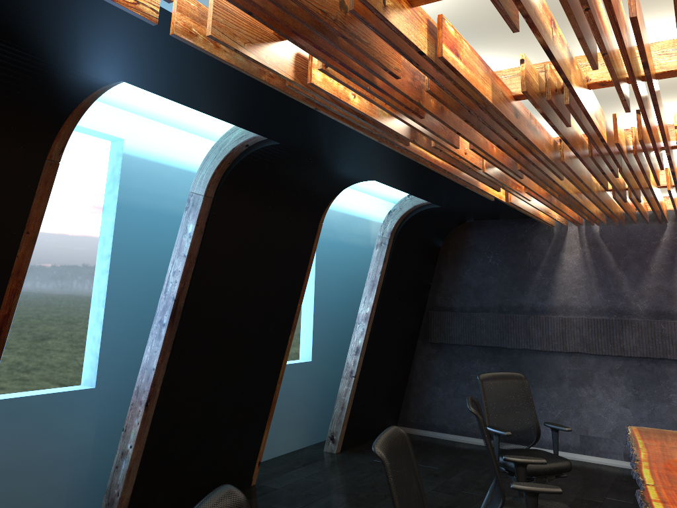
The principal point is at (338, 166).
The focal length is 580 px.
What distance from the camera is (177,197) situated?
601 cm

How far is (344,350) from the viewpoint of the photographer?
8.47 meters

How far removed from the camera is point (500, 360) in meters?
7.97

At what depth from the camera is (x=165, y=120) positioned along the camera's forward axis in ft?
19.1

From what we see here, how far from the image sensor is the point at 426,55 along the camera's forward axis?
256cm

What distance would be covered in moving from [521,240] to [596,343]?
1608 millimetres

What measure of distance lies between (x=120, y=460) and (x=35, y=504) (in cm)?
70

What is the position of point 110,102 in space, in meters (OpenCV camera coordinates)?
(-2.10, -0.59, 5.33)

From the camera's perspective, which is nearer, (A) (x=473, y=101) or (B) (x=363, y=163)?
(A) (x=473, y=101)

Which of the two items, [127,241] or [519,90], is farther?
[127,241]

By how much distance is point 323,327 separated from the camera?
8061mm

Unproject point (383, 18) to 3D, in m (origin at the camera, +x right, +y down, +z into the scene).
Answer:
(0.17, -0.57, 2.23)

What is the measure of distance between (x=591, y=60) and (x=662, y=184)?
4.07 metres

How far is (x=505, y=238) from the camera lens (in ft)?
27.2

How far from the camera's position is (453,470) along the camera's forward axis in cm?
662

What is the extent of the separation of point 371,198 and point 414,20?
23.7 feet

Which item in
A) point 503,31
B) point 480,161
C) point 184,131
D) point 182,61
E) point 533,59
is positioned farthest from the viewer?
point 184,131

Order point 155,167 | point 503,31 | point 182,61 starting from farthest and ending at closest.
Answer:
point 155,167
point 503,31
point 182,61

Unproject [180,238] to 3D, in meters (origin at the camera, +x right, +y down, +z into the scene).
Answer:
(-1.29, 0.58, 4.74)

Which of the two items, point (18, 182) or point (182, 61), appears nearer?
point (182, 61)

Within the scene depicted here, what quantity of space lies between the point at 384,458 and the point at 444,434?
6.23 meters

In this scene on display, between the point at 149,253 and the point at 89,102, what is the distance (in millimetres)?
2419

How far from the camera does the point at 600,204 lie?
627 centimetres
